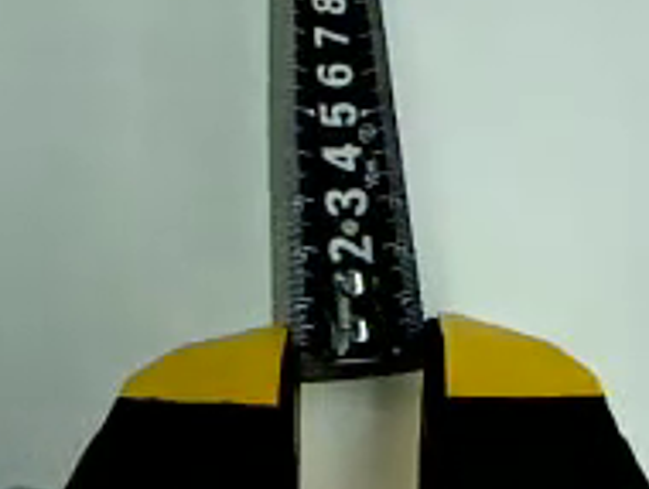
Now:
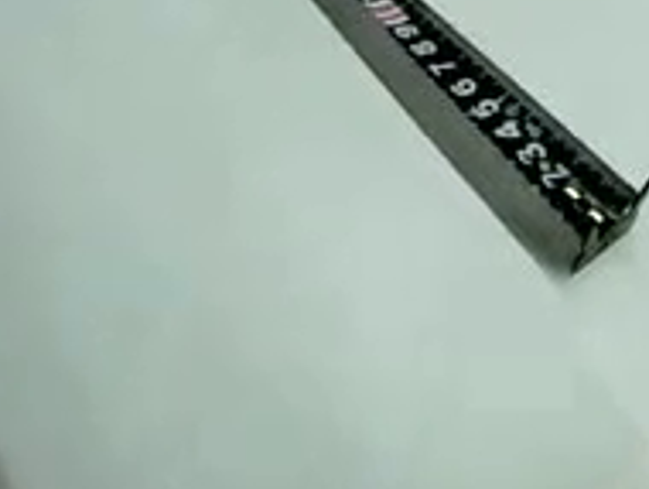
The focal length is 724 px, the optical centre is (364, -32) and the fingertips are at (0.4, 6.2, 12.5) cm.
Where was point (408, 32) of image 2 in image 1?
out of view
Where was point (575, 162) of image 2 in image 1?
[387, 246]
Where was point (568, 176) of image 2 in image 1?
[367, 259]
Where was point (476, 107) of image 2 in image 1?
[328, 108]
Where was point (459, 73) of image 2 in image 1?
[344, 54]
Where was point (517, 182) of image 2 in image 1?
[302, 228]
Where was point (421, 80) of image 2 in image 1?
[292, 41]
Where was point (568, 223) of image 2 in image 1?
[311, 318]
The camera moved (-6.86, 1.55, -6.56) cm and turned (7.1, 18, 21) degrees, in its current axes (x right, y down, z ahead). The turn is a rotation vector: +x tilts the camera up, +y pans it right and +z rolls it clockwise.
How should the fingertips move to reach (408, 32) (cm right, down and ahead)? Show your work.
Match in image 1: out of view, so can't triangulate
Estimated depth ≈ 22.6 cm
Right of the camera = (x - centre x) * depth / focal length = (408 - 364) * 22.6 / 724 = 1.4 cm
Down from the camera = (y - centre y) * depth / focal length = (32 - (-32)) * 22.6 / 724 = 2.0 cm
Offset = (right, down, depth) - fingertips = (1.4, 2.0, 22.6) - (0.4, 6.2, 12.5) = (1.0, -4.2, 10.1) cm
Would closing now pinch that exact spot? no
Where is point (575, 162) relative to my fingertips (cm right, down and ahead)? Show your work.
Match in image 1: (387, 246)
Lens distortion: noticeable, but triangulation still works here
Corrected for the turn = (387, 246) rotated by (-7.1, -18, -21) degrees = (279, 373)
Disparity in x = 279 - 575 = -296 px
Pixels from centre = 279 - 364 = -85 px
Depth = (focal length * move right - pixels from centre * move ahead) / disparity = (724 * (-6.86) - (-85) * (-6.56)) / (-296) = (-4966.64 - 557.6) / (-296) = -5524.24 / (-296) = 18.7 cm
Right of the camera ≈ 5.7 cm
Down from the camera ≈ 5.3 cm
Offset = (right, down, depth) - fingertips = (5.7, 5.3, 18.7) - (0.4, 6.2, 12.5) = (5.3, -0.9, 6.2) cm
Would closing now pinch that exact spot? no
